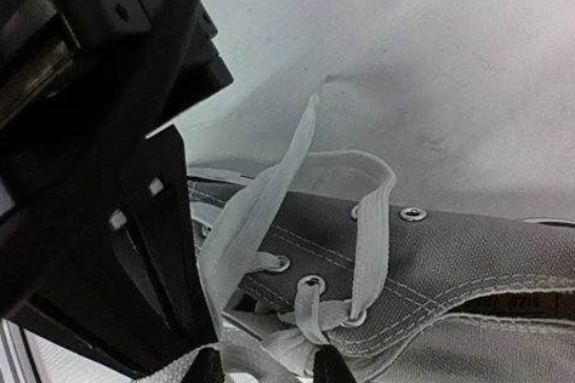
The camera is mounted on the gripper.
the metal eyelet seen at <414, 213> L-R distance from jaws	right by 46 millimetres
Vertical end effector aim correction toward the metal eyelet seen at <414, 213> (wrist cam)	up
